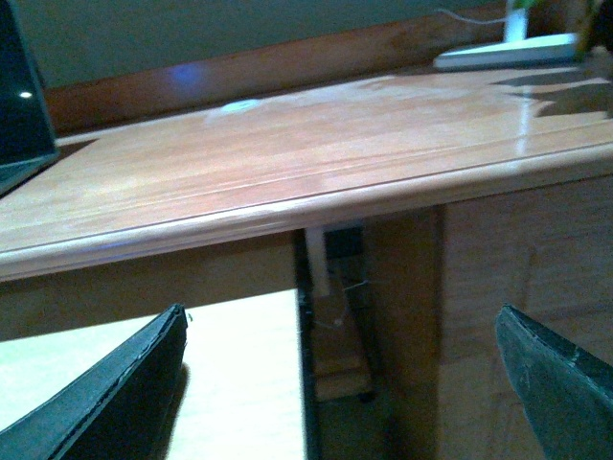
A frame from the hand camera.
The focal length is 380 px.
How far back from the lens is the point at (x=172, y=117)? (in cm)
66.4
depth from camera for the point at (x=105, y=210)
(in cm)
31.5
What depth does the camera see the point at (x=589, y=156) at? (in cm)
27.7
